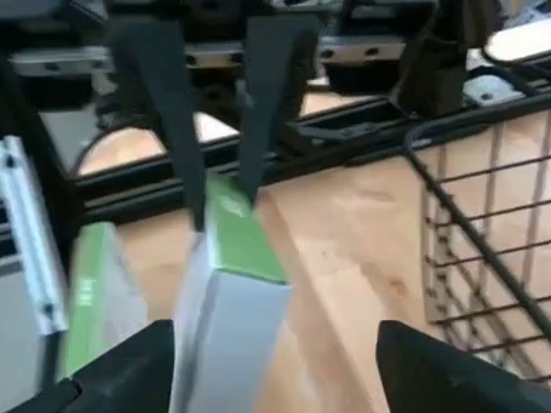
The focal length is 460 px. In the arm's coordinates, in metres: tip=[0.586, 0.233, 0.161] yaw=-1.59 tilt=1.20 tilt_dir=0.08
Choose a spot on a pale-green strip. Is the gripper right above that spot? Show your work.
Pale-green strip: at (227, 309)
Going straight down, the gripper lands at: (272, 337)
Offset right in the picture ≈ -0.008 m
Offset up in the picture ≈ 0.002 m
Picture right, in the arm's axes = (cos(yaw), sin(yaw)) = (cos(-1.59), sin(-1.59)) = (-0.019, -1.000)
Picture up, in the arm's axes = (-sin(yaw), cos(yaw)) = (1.000, -0.019)
Move = offset right × picture right + offset up × picture up = -0.008 × (-0.019, -1.000) + 0.002 × (1.000, -0.019) = (0.002, 0.008) m
New position = tip + move = (0.586, 0.233) + (0.002, 0.008) = (0.588, 0.241) m
Length of the move = √(0.002² + 0.008²) = 0.008 m
Lined up (within 0.02 m)? 0.008 < 0.02, so yes
